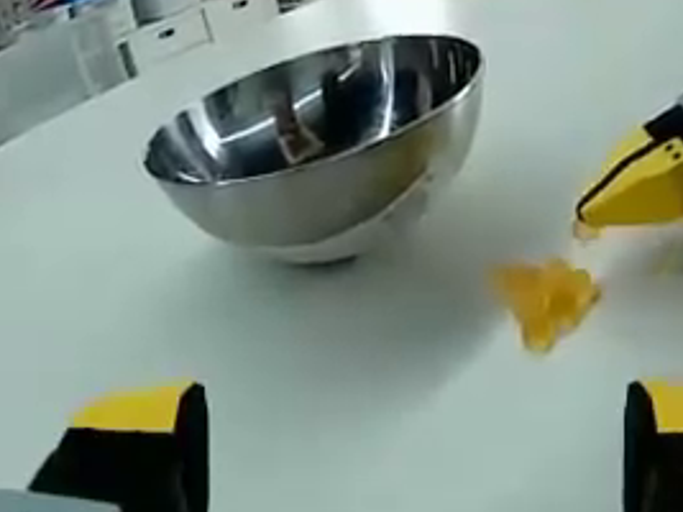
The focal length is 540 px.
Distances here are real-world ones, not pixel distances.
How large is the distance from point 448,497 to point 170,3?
2.637 metres

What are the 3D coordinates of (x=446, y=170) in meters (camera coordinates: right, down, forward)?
(0.050, -0.041, 0.253)

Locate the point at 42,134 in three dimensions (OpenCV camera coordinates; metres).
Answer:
(-0.602, -0.203, 0.939)

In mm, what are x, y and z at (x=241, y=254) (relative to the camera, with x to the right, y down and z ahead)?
(-68, 1, 366)

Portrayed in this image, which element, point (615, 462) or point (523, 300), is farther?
point (523, 300)

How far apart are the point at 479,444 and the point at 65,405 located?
227 millimetres

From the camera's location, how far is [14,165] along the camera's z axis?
0.802 metres

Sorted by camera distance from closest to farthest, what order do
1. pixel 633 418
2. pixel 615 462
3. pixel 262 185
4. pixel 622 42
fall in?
pixel 633 418, pixel 615 462, pixel 262 185, pixel 622 42

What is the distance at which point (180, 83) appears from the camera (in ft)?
2.833

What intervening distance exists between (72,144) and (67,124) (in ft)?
0.642

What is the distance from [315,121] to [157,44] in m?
2.305

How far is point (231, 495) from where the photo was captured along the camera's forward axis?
0.674ft

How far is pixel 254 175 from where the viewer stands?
0.358 m

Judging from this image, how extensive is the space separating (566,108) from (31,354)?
448 millimetres

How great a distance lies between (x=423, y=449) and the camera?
0.200 metres

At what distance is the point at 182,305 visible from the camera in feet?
1.094

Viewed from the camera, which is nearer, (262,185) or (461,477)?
(461,477)

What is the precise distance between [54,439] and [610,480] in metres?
0.263

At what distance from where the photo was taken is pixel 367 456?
0.675ft

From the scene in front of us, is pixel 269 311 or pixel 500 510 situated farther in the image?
pixel 269 311

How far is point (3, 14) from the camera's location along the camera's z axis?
6.011m

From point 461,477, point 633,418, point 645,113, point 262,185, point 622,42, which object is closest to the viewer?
point 633,418

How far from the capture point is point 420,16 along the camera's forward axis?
0.815m
